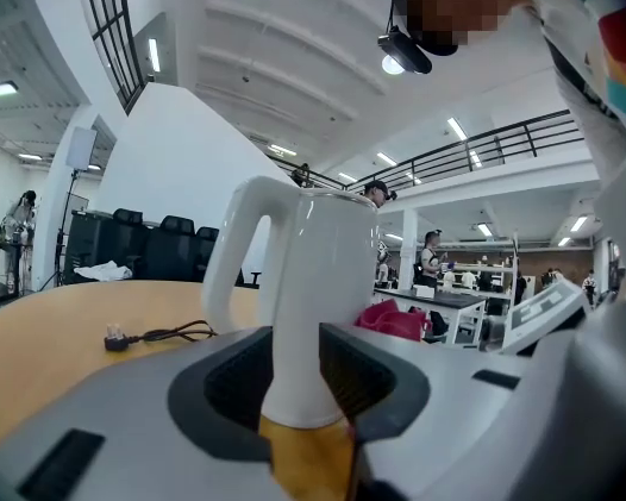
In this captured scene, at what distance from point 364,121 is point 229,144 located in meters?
5.711

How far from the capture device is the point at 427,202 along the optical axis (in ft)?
12.420

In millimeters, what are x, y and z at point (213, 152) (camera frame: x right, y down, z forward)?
(-1825, -1801, 2759)

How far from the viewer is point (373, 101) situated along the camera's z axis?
5320mm

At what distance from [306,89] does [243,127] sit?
367.1 centimetres

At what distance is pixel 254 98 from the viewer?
5292 millimetres

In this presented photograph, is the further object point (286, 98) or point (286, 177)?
point (286, 98)

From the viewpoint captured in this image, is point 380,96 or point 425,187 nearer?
point 425,187

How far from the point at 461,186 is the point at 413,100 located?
3.630 metres

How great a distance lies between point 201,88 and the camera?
4.410m

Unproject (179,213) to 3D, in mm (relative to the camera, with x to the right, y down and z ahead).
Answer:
(-2258, -602, 2537)

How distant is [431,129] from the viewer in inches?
203.04

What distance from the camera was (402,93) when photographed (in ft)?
14.577

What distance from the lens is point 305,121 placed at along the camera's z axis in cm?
663.6

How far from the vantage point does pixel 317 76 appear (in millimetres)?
4515

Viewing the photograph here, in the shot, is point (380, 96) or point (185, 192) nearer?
point (185, 192)

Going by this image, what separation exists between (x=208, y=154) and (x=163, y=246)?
82.52 inches
